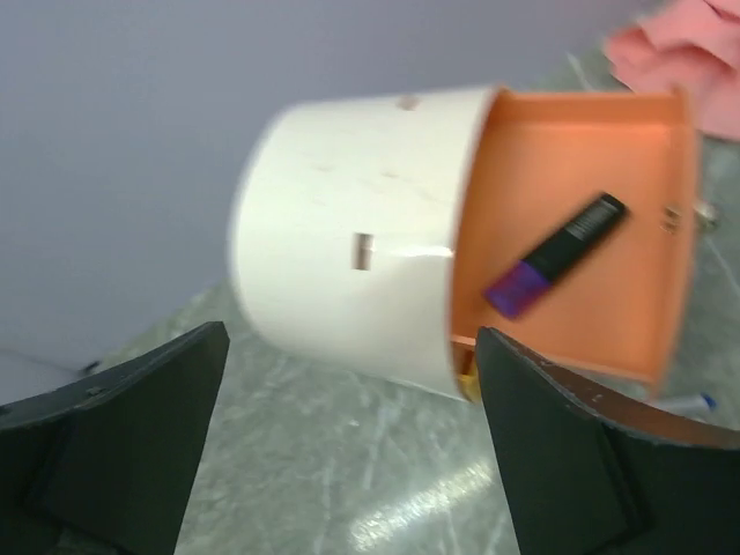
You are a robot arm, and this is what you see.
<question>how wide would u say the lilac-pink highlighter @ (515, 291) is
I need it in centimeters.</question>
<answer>Measured across, the lilac-pink highlighter @ (515, 291) comes to 2.4 cm.</answer>
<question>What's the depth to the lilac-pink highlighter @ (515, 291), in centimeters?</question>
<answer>From the lens, the lilac-pink highlighter @ (515, 291) is about 28.2 cm away.</answer>
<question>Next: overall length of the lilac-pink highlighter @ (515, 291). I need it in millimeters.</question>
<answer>The maximum extent of the lilac-pink highlighter @ (515, 291) is roughly 106 mm.</answer>
